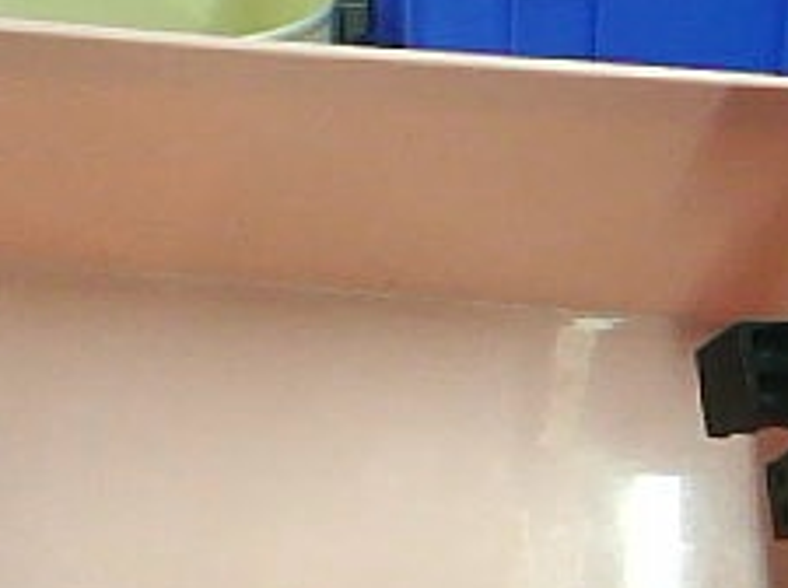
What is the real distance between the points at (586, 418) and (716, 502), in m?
0.045
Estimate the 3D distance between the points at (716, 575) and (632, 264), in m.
0.096
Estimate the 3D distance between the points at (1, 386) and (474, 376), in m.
0.139
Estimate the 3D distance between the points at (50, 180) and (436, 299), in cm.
12.1
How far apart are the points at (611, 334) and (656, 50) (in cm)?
11.7
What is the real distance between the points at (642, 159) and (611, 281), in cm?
5.2
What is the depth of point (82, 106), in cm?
47.4
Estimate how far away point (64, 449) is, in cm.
49.0
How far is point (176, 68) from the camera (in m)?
0.462
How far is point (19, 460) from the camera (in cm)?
48.6
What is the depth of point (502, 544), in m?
0.478
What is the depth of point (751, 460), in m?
0.500
